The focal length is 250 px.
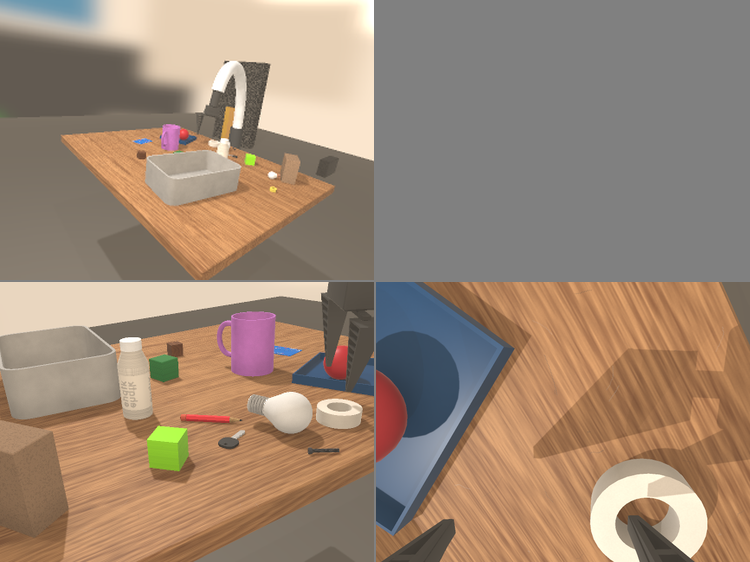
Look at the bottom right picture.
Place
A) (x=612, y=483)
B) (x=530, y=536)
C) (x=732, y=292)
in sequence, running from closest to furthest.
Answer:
(x=612, y=483)
(x=530, y=536)
(x=732, y=292)

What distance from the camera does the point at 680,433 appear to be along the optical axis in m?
0.131

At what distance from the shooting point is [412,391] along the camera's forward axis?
0.143 meters

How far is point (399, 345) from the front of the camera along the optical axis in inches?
5.40

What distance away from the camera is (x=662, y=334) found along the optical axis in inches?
4.76

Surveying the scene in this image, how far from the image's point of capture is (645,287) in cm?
11.7

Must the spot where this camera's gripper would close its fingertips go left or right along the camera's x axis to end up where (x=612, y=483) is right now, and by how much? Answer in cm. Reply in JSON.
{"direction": "right", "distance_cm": 3.4}

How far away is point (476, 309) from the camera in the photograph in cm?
13.0

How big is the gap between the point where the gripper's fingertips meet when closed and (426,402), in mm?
97

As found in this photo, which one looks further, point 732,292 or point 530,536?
point 732,292

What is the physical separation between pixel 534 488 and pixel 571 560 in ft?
0.182

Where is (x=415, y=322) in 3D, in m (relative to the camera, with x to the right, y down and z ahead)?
(-0.080, -0.054, 0.133)

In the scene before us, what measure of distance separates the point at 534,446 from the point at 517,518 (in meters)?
0.052

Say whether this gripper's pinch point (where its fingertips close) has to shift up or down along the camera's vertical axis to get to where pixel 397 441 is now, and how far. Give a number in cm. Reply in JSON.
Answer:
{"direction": "up", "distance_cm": 3.5}

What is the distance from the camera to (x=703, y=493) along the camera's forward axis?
5.43 inches

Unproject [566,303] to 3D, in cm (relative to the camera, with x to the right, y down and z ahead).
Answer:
(0.2, -6.0, 12.3)

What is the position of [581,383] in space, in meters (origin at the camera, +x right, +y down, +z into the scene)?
(0.010, -0.021, 0.132)

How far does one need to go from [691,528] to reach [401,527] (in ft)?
0.568

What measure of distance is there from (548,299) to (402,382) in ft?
0.315

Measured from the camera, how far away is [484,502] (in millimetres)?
159

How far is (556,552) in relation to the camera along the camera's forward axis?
0.161m

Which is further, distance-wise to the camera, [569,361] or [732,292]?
[732,292]

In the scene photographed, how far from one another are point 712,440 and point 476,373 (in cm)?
13.2

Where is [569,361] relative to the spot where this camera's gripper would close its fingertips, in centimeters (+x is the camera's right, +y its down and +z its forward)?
(1.3, -7.7, 2.3)

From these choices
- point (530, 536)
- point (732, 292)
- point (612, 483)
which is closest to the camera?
point (612, 483)

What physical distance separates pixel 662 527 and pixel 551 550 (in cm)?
7.2
